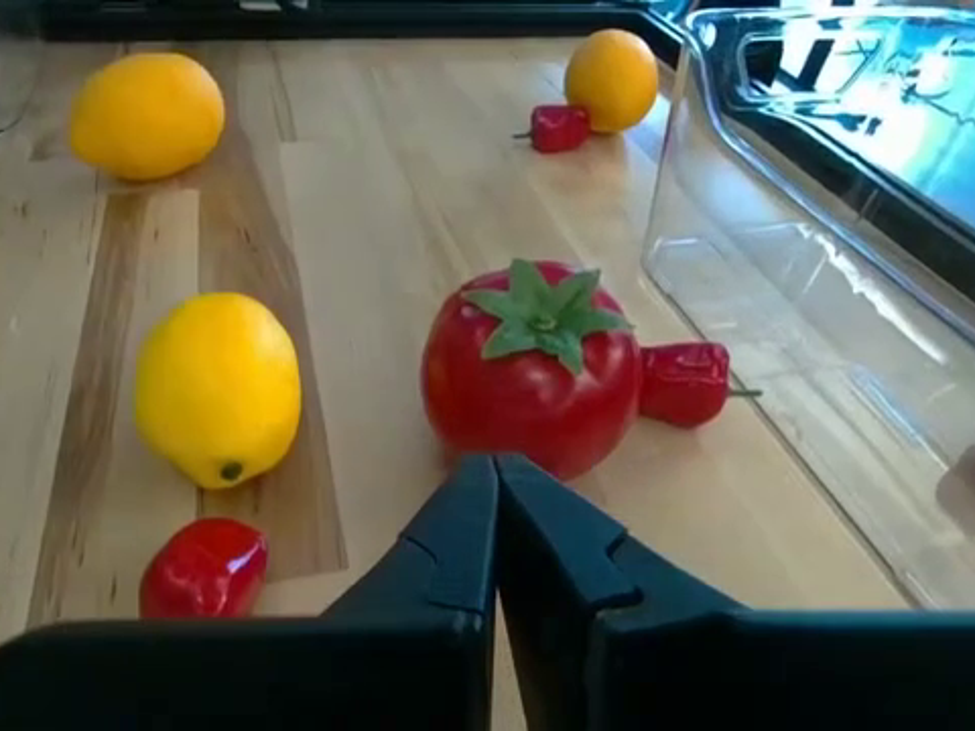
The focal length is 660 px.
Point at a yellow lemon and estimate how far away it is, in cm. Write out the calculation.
Location: (218, 382)
Endpoints: (218, 293), (218, 488)
Span in pixels = 488 - 293 = 195 px
Real span ≈ 6.2 cm
Distance from the camera = focal length · real span / span in pixels = 660 · 6.2 / 195 = 21.0 cm
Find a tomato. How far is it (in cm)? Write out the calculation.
Location: (531, 366)
Endpoints: (429, 337), (636, 390)
Span in pixels = √((636 - 429)² + (390 - 337)²) = 214 px
Real span ≈ 6.4 cm
Distance from the camera = focal length · real span / span in pixels = 660 · 6.4 / 214 = 19.7 cm
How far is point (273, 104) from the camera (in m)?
0.425
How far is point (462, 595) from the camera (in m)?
0.061
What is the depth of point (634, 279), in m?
0.317
